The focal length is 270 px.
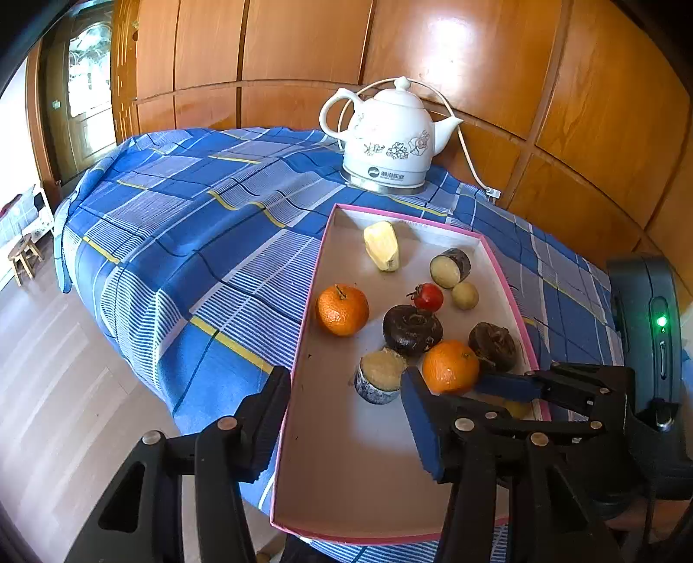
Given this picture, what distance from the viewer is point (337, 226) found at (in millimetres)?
295

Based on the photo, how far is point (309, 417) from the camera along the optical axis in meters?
0.160

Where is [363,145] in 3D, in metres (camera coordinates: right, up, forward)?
(0.030, 0.239, 0.354)

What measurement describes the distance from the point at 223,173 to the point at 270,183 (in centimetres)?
11.5

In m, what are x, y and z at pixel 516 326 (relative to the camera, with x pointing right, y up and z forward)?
(0.159, -0.022, 0.209)

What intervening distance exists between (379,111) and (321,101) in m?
0.301

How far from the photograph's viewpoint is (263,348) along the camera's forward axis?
188mm

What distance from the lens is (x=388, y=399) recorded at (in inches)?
6.54

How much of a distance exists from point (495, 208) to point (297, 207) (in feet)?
1.284

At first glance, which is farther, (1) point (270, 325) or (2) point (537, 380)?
(1) point (270, 325)

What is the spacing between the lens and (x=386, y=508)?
0.407 ft

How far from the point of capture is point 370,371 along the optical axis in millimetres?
160

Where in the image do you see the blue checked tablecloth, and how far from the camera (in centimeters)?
(195, 260), 21.5 centimeters

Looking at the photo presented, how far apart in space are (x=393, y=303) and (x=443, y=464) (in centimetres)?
18.0

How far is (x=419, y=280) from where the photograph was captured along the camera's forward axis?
25.9 centimetres

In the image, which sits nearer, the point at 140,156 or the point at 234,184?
the point at 234,184

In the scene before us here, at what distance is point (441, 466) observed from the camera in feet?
0.201

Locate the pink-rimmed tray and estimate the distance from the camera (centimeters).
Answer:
(309, 312), 18.9 centimeters

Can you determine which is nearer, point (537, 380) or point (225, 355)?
point (537, 380)
